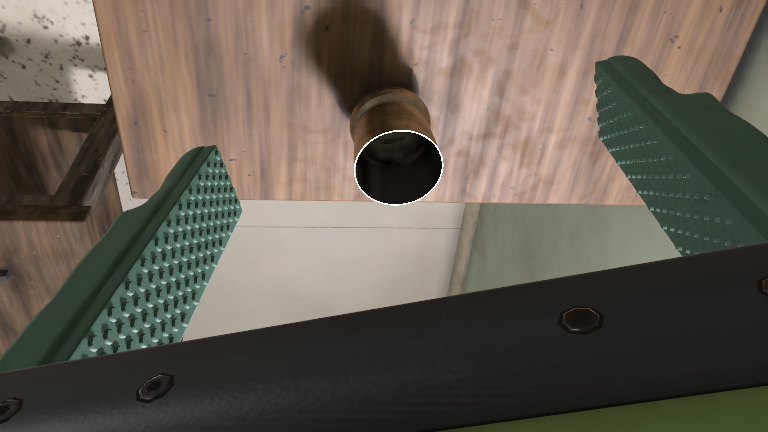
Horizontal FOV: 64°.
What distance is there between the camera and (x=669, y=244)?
2.433ft

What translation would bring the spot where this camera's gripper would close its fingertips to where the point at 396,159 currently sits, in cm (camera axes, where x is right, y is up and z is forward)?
(0.6, 3.3, 41.5)

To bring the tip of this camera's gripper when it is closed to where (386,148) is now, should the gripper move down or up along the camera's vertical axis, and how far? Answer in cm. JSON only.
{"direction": "up", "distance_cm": 4.4}

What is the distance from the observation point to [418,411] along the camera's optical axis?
6.2cm

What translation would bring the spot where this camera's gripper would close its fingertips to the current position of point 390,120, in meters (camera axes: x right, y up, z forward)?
(-0.001, 0.057, 0.328)

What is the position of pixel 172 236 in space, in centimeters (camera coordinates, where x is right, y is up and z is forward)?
(-5.1, -0.5, 14.9)

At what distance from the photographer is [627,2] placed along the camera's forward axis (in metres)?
0.56

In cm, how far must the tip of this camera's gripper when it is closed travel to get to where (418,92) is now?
42.1

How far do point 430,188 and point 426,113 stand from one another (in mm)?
74

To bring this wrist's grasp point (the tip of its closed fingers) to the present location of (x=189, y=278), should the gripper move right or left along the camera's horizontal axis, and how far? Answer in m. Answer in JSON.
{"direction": "left", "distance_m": 0.055}

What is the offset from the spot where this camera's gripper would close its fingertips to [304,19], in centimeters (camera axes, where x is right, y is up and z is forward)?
(-7.6, 14.9, 35.6)

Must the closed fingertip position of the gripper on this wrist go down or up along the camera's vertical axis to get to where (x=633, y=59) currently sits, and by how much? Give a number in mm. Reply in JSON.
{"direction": "up", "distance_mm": 19}

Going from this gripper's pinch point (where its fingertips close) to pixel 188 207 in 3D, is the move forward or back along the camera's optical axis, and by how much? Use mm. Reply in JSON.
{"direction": "back", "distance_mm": 25}

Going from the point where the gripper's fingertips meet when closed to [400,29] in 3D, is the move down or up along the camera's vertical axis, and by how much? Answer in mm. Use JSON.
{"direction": "up", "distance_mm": 144}

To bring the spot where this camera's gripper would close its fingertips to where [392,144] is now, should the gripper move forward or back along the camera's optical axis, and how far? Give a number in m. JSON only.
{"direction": "forward", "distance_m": 0.422}

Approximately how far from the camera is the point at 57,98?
1.39 metres

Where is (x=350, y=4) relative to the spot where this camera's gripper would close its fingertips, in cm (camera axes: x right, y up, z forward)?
(-3.5, 16.1, 35.2)

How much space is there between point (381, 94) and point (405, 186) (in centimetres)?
8.4

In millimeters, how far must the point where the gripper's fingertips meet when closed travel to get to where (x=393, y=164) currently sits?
401

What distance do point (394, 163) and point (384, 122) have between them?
7.8 cm
